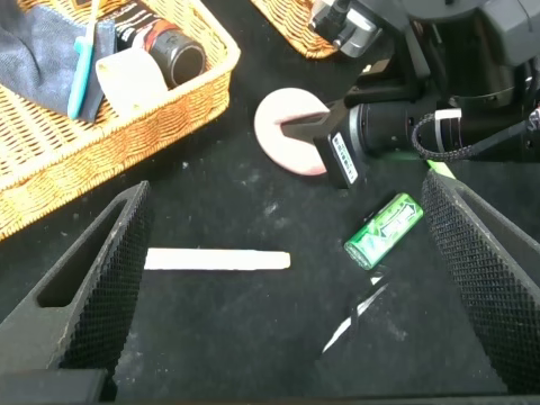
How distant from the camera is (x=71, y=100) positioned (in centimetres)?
29.6

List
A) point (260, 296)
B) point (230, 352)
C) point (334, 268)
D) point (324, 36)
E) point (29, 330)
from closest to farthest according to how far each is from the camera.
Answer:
point (29, 330)
point (324, 36)
point (230, 352)
point (260, 296)
point (334, 268)

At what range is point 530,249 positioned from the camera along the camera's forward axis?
3.46 inches

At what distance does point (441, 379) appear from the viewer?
305 mm

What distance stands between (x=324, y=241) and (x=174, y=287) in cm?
13.8

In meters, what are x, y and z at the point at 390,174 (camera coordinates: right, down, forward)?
(0.125, -0.029, 0.380)

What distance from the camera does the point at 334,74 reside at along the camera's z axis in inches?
16.46

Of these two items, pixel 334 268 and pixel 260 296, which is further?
pixel 334 268

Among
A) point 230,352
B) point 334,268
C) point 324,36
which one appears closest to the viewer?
point 324,36

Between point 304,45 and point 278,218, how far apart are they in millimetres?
211

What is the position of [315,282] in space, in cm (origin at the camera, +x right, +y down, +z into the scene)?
(3.9, 7.0, 31.7)

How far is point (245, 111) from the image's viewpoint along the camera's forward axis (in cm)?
37.4

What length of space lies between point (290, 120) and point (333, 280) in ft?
0.484

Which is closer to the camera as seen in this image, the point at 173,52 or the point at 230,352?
the point at 230,352

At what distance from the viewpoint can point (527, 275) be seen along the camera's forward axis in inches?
3.33

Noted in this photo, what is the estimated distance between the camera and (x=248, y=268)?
0.301 m

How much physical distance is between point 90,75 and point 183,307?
0.216 meters

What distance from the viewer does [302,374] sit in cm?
28.5

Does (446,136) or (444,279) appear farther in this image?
(444,279)

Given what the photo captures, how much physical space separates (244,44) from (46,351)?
15.89 inches

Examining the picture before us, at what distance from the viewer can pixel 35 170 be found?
9.46 inches

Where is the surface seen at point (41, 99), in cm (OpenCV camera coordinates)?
(-19.2, -8.6, 29.6)

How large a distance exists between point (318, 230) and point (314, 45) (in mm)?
214
